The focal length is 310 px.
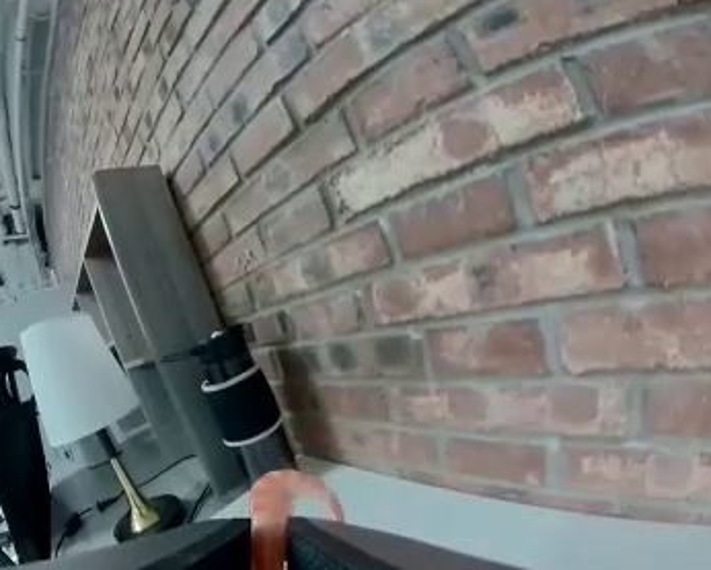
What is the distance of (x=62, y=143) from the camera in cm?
101.5

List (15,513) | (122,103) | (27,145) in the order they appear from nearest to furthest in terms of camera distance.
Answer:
(15,513) < (122,103) < (27,145)

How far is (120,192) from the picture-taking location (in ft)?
1.41

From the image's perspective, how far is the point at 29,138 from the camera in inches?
49.05

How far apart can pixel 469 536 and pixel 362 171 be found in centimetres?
37.0

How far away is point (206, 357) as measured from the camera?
35.8 centimetres

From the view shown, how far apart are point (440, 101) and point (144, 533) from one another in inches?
25.43

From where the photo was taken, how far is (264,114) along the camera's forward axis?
0.36m

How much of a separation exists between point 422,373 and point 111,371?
421 mm

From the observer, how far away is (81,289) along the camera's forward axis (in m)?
0.69

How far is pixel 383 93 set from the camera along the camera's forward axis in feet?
0.93

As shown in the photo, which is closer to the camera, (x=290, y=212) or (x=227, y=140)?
(x=290, y=212)

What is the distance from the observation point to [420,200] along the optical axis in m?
0.29

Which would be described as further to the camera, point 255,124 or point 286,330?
point 286,330

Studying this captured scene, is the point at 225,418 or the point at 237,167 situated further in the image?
the point at 237,167

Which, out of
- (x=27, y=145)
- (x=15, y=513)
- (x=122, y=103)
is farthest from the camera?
(x=27, y=145)

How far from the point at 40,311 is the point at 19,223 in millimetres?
1727

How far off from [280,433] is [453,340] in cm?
25.5

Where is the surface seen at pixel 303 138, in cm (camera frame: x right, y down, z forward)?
(-5.1, -16.3, 34.2)

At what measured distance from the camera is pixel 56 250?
1.92 metres

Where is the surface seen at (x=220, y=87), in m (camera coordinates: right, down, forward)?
(-0.166, -0.285, 0.391)

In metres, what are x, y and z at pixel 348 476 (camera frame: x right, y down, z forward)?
(0.002, 0.266, 0.389)

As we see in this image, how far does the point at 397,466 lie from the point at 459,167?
0.34 meters
